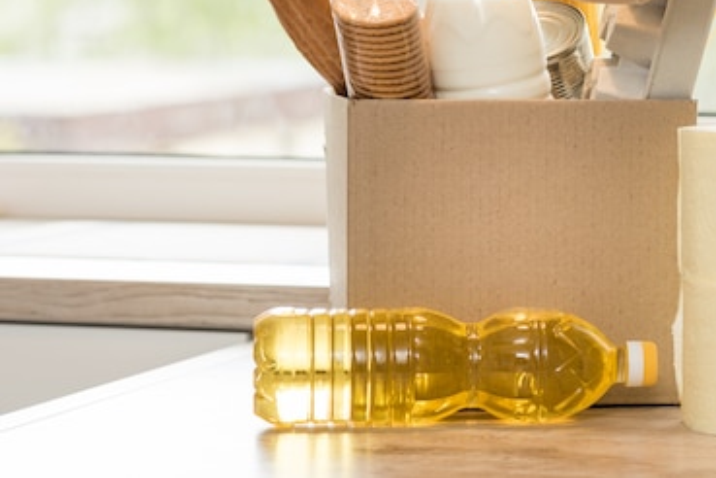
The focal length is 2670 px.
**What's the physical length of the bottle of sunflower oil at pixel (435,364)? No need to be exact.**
0.3m

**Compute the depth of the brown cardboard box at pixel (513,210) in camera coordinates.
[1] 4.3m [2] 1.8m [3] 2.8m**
2

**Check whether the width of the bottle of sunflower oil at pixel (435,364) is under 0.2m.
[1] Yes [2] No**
1

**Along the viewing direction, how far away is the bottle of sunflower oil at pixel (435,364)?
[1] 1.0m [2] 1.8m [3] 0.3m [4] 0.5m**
2

